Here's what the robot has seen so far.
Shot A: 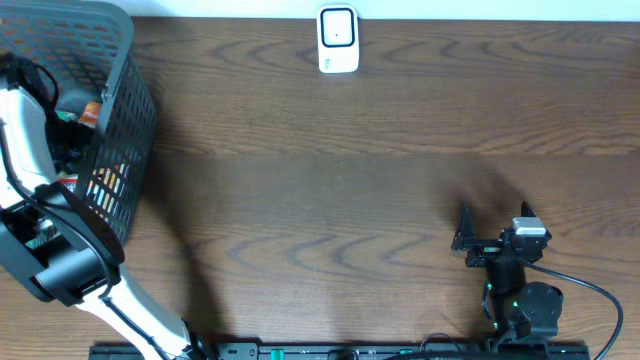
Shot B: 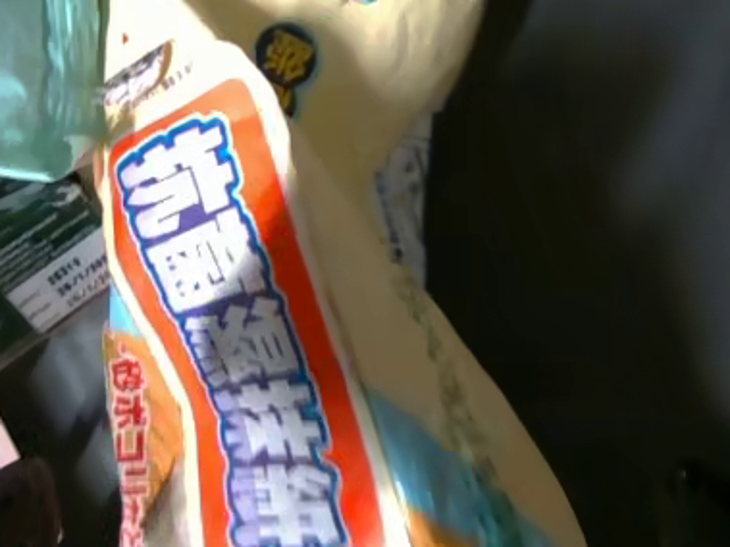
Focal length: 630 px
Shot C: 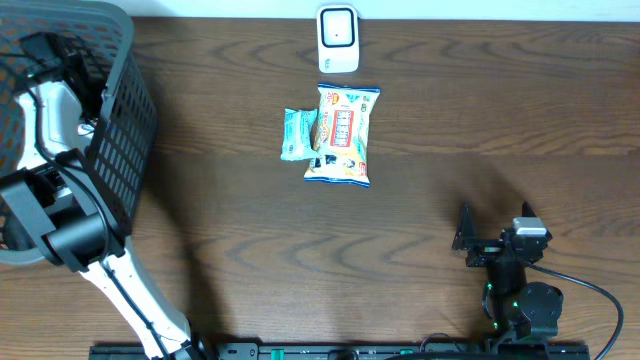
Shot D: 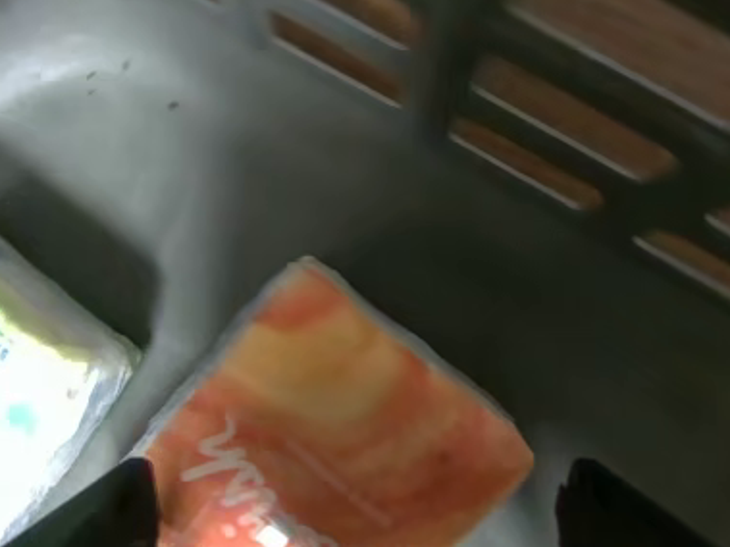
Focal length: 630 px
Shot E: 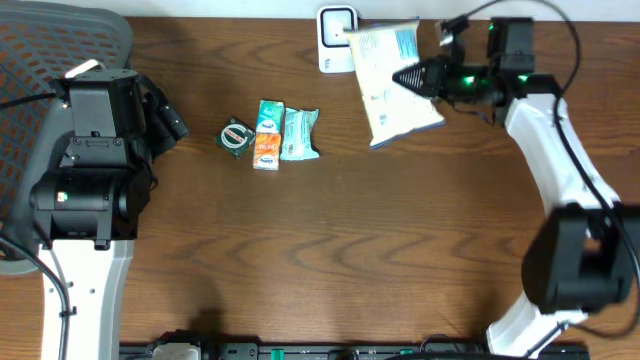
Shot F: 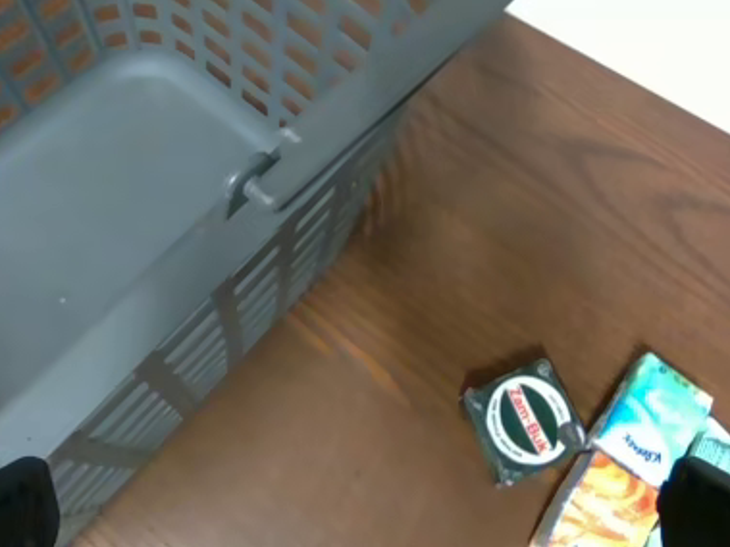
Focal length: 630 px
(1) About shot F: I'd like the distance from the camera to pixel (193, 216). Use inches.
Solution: 17.0 in
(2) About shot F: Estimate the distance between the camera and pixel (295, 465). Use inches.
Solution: 15.7 in
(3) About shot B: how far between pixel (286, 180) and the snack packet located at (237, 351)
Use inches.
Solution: 1.3 in
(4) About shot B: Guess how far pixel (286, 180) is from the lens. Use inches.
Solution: 3.9 in
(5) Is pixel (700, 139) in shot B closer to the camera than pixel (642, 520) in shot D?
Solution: no
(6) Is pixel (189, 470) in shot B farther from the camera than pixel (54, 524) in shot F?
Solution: yes
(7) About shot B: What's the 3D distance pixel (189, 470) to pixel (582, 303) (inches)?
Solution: 4.1 in
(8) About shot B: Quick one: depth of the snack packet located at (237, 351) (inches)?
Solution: 4.4 in
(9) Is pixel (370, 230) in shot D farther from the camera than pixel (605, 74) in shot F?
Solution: no
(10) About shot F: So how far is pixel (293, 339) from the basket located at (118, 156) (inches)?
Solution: 7.1 in
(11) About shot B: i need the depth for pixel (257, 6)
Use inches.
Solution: 4.2 in
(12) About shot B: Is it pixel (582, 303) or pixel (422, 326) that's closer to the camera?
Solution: pixel (422, 326)
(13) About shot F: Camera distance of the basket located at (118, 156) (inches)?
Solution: 17.4 in
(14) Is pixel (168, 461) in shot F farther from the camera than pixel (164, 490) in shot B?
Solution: yes
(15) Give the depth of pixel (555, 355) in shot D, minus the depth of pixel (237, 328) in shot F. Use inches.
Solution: -6.8 in
